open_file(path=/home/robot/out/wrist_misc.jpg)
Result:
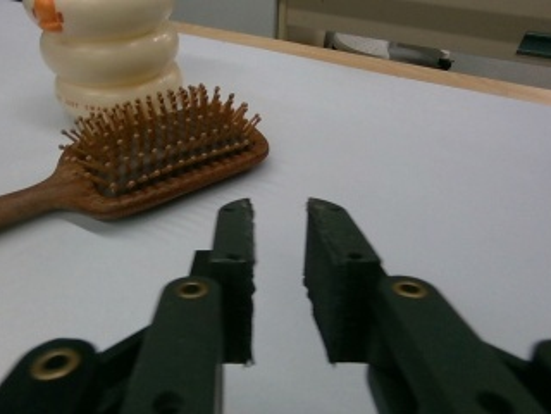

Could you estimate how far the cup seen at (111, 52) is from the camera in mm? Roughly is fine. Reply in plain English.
The z-distance from the camera to the cup seen at (111, 52) is 245 mm.
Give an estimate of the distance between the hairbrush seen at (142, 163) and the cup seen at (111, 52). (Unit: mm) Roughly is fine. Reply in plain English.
distance from the hairbrush seen at (142, 163) to the cup seen at (111, 52) is roughly 94 mm
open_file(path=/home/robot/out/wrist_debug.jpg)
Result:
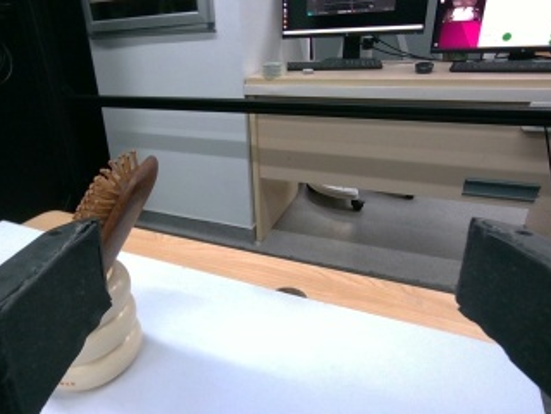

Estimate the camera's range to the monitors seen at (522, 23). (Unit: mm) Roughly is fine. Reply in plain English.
The distance from the camera to the monitors seen at (522, 23) is 1337 mm.
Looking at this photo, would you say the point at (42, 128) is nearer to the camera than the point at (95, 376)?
No.
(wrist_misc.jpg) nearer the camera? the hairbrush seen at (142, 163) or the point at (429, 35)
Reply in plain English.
Checking the hairbrush seen at (142, 163) against the point at (429, 35), the one with less depth is the hairbrush seen at (142, 163).
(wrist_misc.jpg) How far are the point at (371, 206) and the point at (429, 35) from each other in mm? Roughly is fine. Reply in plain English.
In the real scene, the point at (371, 206) and the point at (429, 35) are separated by 1290 mm, point to point.
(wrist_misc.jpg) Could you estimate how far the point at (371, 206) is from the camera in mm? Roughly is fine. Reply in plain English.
The point at (371, 206) has a depth from the camera of 230 mm.
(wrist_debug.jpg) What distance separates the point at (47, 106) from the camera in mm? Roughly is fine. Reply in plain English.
Looking through the camera, the point at (47, 106) is about 1408 mm away.
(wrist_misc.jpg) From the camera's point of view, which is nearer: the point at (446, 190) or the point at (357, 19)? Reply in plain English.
In the depth comparison of the point at (446, 190) and the point at (357, 19), the closer one is the point at (446, 190).
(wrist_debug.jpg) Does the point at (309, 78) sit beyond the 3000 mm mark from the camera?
No.
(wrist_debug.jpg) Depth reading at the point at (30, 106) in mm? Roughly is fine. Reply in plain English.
Relative to the camera, the point at (30, 106) sits at a depth of 1446 mm.
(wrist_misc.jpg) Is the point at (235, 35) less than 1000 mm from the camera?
Yes.
